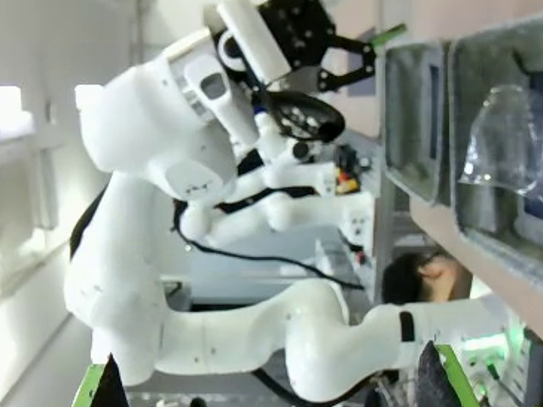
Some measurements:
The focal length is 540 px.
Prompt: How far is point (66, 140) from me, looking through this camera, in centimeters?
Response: Approx. 387.3 centimeters.

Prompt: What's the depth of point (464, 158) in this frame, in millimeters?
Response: Approx. 582 millimeters.

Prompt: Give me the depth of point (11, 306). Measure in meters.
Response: Approx. 2.808 meters.

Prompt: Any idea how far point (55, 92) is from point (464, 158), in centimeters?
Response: Approx. 363.5 centimeters.

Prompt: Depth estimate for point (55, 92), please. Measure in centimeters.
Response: Approx. 367.0 centimeters.

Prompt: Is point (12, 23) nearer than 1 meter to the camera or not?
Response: Nope.

